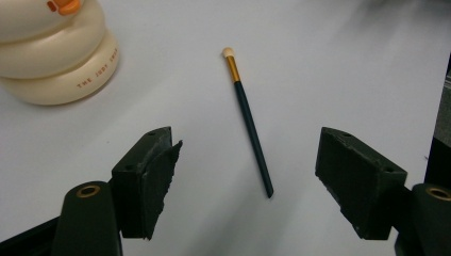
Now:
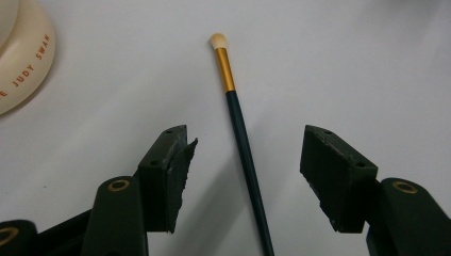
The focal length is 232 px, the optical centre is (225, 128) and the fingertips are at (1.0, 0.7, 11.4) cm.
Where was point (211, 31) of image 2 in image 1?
[222, 46]
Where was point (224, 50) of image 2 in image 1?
[232, 58]
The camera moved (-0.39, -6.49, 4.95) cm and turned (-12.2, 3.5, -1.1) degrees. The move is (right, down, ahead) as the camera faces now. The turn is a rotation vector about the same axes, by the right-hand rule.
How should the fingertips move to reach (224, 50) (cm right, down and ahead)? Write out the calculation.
Match in image 1: (232, 58)
Lens distortion: small
With the camera's turn undone = (232, 58) rotated by (12.2, -3.5, 1.1) degrees = (220, -1)
Shift in y = -1 − 50 = -51 px
Pixels from centre = -1 − 128 = -129 px
Depth = (focal length × move down − pixels from centre × move ahead) / shift = (232 × (-6.49) − (-129) × 4.95) / (-51) = (-1505.68 − (-638.55)) / (-51) = -867.13 / (-51) = 17.0 cm
Right of the camera = (x − centre x) × depth / focal length = (224 − 225) × 17.0 / 232 = -0.1 cm
Down from the camera = (y − centre y) × depth / focal length = (50 − 128) × 17.0 / 232 = -5.7 cm
From the fingertips = (right, down, depth) − fingertips = (-0.1, -5.7, 17.0) − (1.0, 0.7, 11.4) = (-1.1, -6.4, 5.6) cm
Would the fingertips close on that exact spot? no
